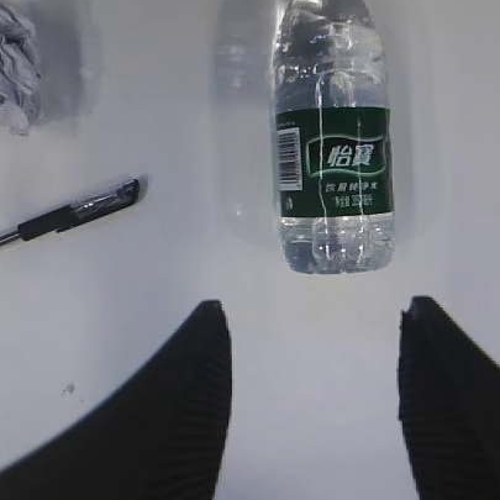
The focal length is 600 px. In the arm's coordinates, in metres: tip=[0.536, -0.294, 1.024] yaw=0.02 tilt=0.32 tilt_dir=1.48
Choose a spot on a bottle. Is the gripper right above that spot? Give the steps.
Bottle: pixel (331, 69)
Going straight down, the gripper lands at: (292, 198)
Error right in the picture ≈ 0.019 m
Error up in the picture ≈ 0.064 m
Picture right, in the arm's axes = (cos(yaw), sin(yaw)) = (cos(0.02), sin(0.02)) = (1.000, 0.020)
Picture up, in the arm's axes = (-sin(yaw), cos(yaw)) = (-0.020, 1.000)
Move = error right × picture right + error up × picture up = 0.019 × (1.000, 0.020) + 0.064 × (-0.020, 1.000) = (0.018, 0.064) m
Goal = tip + move = (0.536, -0.294) + (0.018, 0.064) = (0.554, -0.230) m
Length of the move = √(0.018² + 0.064²) = 0.066 m
Lined up (within 0.02 m)? 0.066 ≥ 0.02, so no
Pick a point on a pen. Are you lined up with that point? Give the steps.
Pen: pixel (100, 205)
Going straight down, the gripper lands at: (292, 198)
Error right in the picture ≈ -0.106 m
Error up in the picture ≈ -0.009 m
Picture right, in the arm's axes = (cos(yaw), sin(yaw)) = (cos(0.02), sin(0.02)) = (1.000, 0.020)
Picture up, in the arm's axes = (-sin(yaw), cos(yaw)) = (-0.020, 1.000)
Move = error right × picture right + error up × picture up = -0.106 × (1.000, 0.020) + (-0.009) × (-0.020, 1.000) = (-0.106, -0.011) m
Goal = tip + move = (0.536, -0.294) + (-0.106, -0.011) = (0.430, -0.305) m
Length of the move = √((-0.106)² + (-0.011)²) = 0.107 m
Lined up (within 0.02 m)? 0.107 ≥ 0.02, so no
